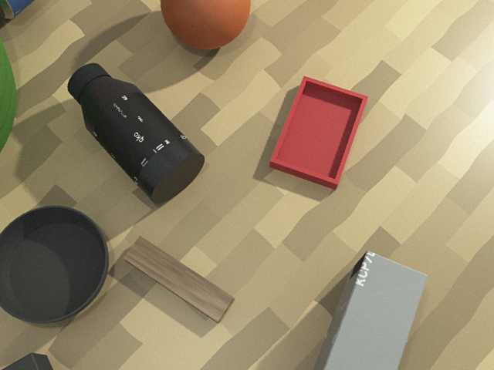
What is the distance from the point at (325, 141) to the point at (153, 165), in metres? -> 0.129 m
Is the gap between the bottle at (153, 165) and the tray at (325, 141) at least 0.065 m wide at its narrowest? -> no
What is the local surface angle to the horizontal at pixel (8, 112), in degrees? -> 79°
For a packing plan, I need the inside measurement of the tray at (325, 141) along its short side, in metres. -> 0.044 m
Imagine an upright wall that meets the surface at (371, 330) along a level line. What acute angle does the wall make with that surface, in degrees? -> 90°
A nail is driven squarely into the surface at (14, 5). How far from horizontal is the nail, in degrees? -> 13°
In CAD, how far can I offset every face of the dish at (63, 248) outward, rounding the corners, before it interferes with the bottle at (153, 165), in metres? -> 0.037 m
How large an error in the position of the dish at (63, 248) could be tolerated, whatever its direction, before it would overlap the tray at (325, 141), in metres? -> 0.124 m
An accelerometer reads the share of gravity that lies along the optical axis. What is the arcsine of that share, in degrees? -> 69°
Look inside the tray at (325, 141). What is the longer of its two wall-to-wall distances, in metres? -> 0.068 m
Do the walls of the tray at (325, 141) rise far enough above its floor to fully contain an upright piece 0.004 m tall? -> yes
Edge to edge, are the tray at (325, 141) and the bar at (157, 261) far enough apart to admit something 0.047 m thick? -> yes
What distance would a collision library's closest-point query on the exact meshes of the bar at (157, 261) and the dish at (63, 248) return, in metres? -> 0.009 m
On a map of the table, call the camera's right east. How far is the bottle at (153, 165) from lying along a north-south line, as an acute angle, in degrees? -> 42°
